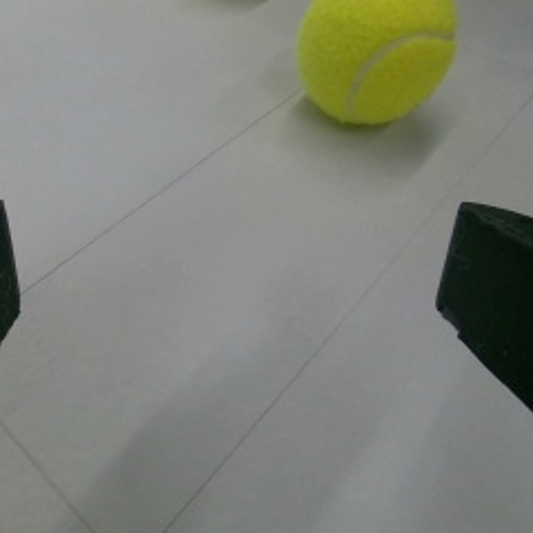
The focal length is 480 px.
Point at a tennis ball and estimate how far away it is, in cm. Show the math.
Position in the image: (376, 47)
Opposite edges: (298, 62), (449, 62)
Size in the image = 449 − 298 = 151 px
Physical size ≈ 6.1 cm
Depth = focal length × physical size ÷ size in the image = 480 × 6.1 ÷ 151 = 19.4 cm
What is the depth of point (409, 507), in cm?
12.8
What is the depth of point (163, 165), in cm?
21.3
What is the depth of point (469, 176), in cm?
20.9
